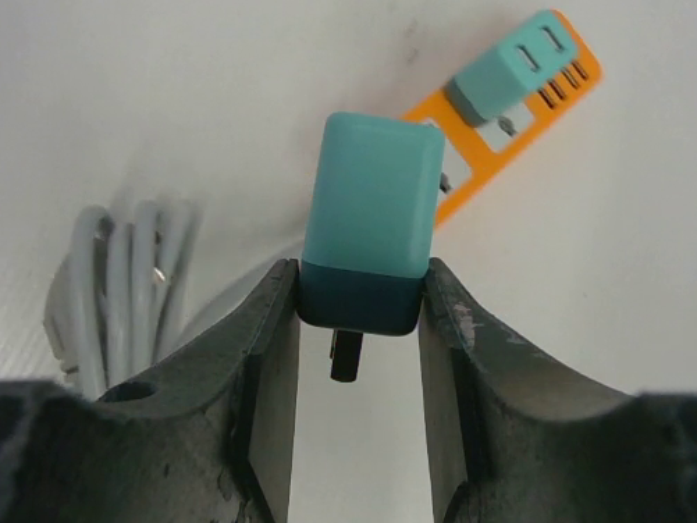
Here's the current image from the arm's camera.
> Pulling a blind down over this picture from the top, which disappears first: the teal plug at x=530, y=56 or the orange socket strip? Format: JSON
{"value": "the teal plug"}
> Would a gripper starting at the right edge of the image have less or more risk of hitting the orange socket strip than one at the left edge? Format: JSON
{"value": "more"}
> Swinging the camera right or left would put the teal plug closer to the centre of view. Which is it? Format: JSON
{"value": "right"}
